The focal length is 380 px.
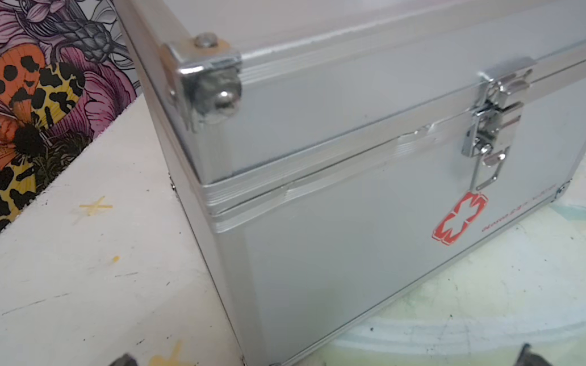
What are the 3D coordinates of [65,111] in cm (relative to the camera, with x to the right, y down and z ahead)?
(-20.5, -6.2, 36.9)

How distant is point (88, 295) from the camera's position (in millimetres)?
242

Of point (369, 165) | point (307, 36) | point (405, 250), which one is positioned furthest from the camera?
point (405, 250)

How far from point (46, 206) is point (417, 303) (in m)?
0.26

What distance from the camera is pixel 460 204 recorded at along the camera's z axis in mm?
191

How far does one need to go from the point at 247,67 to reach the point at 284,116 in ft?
0.06

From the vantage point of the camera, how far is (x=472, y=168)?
176mm

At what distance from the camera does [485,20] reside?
0.12 metres

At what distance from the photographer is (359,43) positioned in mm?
107

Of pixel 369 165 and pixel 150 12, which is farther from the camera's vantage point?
pixel 369 165

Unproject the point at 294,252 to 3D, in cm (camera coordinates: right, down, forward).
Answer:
(0.2, 2.4, 14.6)

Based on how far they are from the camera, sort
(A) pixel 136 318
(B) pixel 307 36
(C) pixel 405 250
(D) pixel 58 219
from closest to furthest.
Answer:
(B) pixel 307 36
(C) pixel 405 250
(A) pixel 136 318
(D) pixel 58 219

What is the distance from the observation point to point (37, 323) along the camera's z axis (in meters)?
0.23

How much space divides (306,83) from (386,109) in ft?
0.11

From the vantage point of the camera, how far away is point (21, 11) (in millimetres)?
318

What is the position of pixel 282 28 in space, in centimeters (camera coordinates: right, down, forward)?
(-0.2, -4.0, 10.5)

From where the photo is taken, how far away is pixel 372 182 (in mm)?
144

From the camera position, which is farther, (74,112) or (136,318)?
(74,112)

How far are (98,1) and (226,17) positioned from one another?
352mm

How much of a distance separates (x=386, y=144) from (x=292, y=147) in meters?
0.04

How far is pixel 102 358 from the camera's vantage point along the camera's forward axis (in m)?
0.21

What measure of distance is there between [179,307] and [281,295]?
0.10 m

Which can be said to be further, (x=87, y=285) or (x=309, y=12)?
(x=87, y=285)
